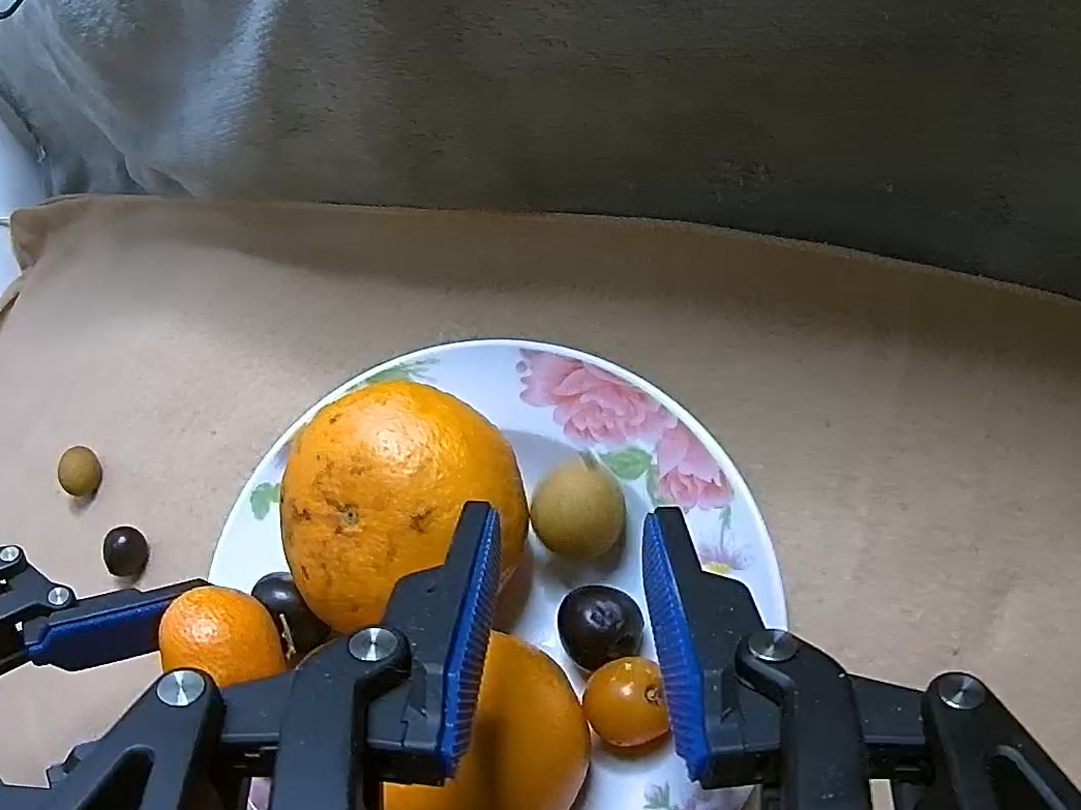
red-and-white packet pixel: Can't see any red-and-white packet
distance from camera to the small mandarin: 12.3 cm
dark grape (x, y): 125,548
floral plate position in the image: 665,411
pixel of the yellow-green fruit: 576,508
